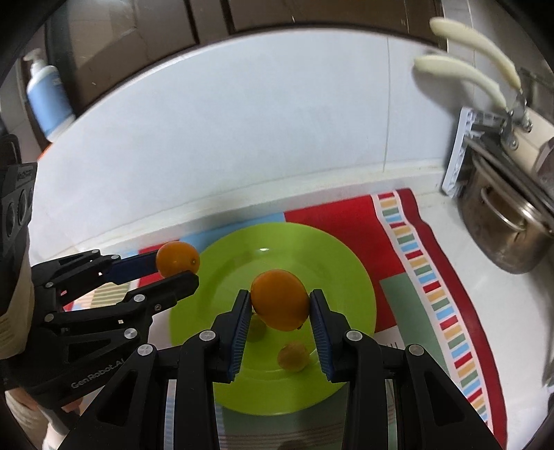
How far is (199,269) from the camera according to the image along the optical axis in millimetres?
249

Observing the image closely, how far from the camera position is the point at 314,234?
0.833 feet

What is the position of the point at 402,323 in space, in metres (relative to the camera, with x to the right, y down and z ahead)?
(0.126, 0.088, 0.181)

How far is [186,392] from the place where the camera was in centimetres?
4.5

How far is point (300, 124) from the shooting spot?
0.721 ft

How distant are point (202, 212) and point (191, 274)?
161 millimetres

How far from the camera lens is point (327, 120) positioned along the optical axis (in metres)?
0.219

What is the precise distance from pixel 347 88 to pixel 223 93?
137 millimetres

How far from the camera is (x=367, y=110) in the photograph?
0.691ft

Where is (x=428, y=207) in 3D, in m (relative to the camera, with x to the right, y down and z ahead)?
(0.237, -0.049, 0.278)

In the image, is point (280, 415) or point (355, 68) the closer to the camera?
point (280, 415)

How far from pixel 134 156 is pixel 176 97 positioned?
93 millimetres

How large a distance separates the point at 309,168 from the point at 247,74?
0.471 ft

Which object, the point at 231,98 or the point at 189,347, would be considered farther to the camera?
the point at 231,98

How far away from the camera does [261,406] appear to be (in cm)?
14.0

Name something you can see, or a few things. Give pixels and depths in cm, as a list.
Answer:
- mat [398, 242]: 24.6 cm

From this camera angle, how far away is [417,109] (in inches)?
8.12

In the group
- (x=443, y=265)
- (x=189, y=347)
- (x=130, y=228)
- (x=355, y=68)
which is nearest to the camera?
(x=189, y=347)
